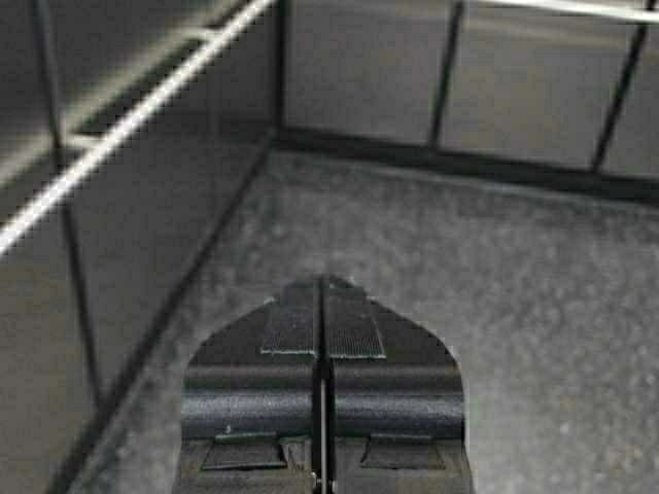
### What's the camera depth reading for the surface at (395, 247)? Round it.
The depth is 6 feet.

### Depth order question: does the surface at (15, 408) come after the surface at (222, 164) going away from the camera?
No

### What is the true 3D distance from the surface at (395, 125) to the surface at (249, 105)? Round it.
Just about 2 feet.

### From the camera, how far is the surface at (187, 257)? Round it.
About 5 feet from the camera.

### How far does the surface at (249, 105) lie from the point of view of this shot? Round it.
6 feet from the camera.

### Give me the range from the camera to the surface at (395, 125). Round it.
I'd estimate 7 feet.

### Give me the range from the camera to the surface at (462, 103). Round it.
7 feet from the camera.

